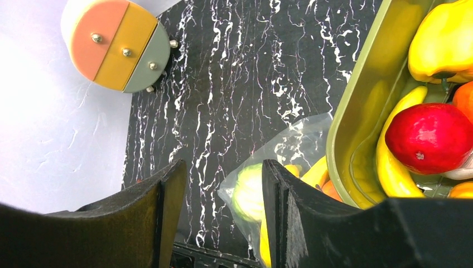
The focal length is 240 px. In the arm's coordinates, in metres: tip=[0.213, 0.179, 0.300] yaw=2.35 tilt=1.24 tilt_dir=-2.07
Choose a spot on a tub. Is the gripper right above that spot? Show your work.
Tub: pixel (357, 111)
Where the gripper would land: (351, 183)
Gap right in the image ≈ 0.050 m
Gap up in the image ≈ 0.065 m
Image right, in the arm's axes = (cos(yaw), sin(yaw)) = (cos(2.35), sin(2.35)) = (-0.703, 0.711)
Image up, in the arm's axes = (-sin(yaw), cos(yaw)) = (-0.711, -0.703)
Move = gap right · image right + gap up · image up = 0.050 · (-0.703, 0.711) + 0.065 · (-0.711, -0.703) = (-0.081, -0.010) m
Target = tip + move = (0.213, 0.179) + (-0.081, -0.010) = (0.132, 0.169) m
Length of the move = √((-0.081)² + (-0.010)²) = 0.082 m
Lined up (within 0.02 m)? 0.082 ≥ 0.02, so no
